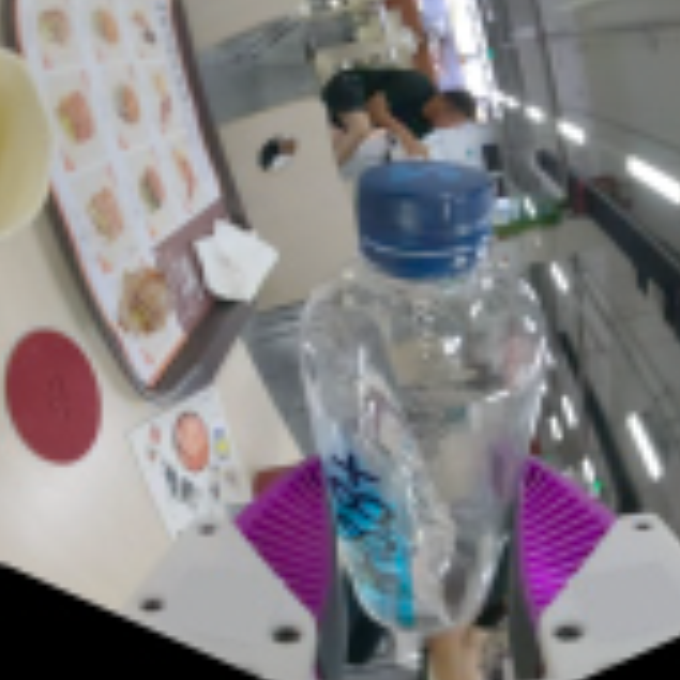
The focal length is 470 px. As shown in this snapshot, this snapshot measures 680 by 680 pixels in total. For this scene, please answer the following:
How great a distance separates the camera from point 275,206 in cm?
70.7

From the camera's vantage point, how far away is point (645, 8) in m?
2.826

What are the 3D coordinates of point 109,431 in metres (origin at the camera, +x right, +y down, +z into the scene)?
(-0.180, 0.074, 0.325)

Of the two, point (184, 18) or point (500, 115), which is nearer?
point (184, 18)

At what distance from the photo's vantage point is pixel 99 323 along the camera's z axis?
0.325 m

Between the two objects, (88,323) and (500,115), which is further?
(500,115)

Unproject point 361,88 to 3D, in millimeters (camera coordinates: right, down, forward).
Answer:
(70, -1264, 2130)

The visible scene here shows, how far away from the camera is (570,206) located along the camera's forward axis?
21.227 feet

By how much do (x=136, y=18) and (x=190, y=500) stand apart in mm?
473

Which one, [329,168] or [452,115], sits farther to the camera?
[452,115]

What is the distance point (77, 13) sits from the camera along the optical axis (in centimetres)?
28.1

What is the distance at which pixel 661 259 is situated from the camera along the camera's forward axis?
148.95 inches

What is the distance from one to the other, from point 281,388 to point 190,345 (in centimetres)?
211.5

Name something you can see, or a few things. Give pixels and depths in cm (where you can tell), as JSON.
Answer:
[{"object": "small dark red round dish", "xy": [50, 388], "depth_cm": 27.4}, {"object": "blue screw cap", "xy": [425, 222]}, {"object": "rectangular brown tray", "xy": [190, 93], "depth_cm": 47.1}]

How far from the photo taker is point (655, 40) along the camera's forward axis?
2.929m

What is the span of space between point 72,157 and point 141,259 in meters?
0.113

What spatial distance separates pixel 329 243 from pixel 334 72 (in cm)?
211.8

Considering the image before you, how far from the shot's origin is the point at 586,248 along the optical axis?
6524mm
